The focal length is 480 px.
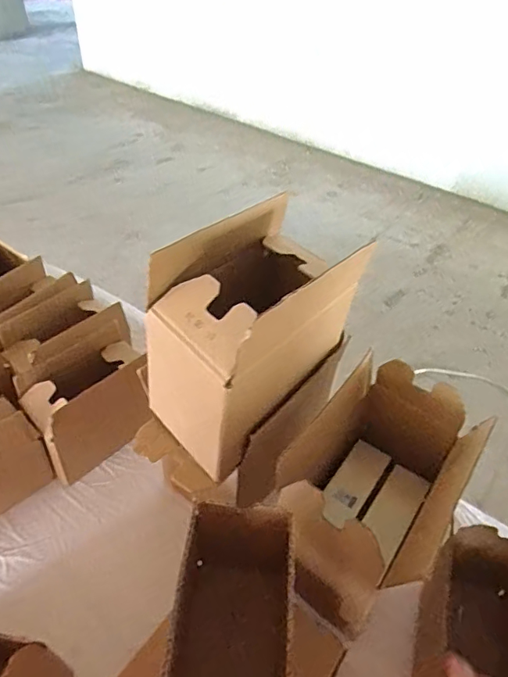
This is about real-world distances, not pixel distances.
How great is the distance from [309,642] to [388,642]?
18.3 centimetres

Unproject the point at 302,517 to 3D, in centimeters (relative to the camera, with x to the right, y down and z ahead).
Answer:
(4.7, 17.4, 47.2)

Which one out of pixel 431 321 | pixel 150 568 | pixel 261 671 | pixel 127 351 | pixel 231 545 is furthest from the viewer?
pixel 431 321

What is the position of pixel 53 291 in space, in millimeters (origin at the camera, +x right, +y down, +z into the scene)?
(-327, -76, 787)

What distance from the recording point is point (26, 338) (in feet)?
2.48

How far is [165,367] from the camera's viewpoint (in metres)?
0.56

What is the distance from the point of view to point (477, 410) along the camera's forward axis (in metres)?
1.76

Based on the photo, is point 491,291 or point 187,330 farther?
point 491,291

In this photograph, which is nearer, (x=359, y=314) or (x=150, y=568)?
(x=150, y=568)

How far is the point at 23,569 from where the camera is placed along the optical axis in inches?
24.66

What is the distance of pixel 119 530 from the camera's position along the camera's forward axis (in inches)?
25.75

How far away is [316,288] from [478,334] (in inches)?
75.82

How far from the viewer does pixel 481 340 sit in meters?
2.10

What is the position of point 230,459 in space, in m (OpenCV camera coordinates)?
(-0.026, 0.132, 0.529)

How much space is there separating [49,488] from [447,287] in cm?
218.6

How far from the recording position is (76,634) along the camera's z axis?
0.56 metres

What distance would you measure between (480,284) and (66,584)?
7.935ft

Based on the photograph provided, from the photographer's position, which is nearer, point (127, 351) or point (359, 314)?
point (127, 351)

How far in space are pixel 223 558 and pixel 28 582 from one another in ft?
0.91

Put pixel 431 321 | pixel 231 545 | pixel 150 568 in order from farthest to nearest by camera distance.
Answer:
pixel 431 321
pixel 150 568
pixel 231 545

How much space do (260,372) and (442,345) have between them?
1.75 m

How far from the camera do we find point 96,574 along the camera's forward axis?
61.1 cm

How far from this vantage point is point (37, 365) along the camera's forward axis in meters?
0.67
